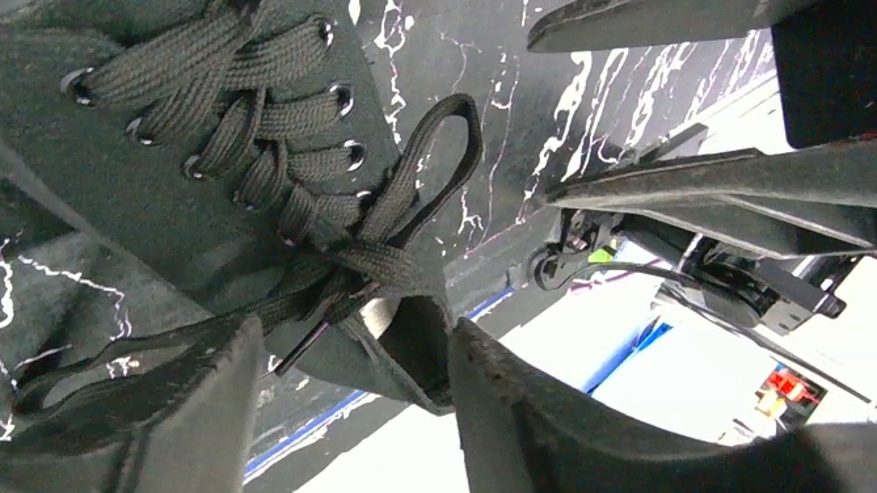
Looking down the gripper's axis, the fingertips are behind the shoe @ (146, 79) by 1.1 centimeters.
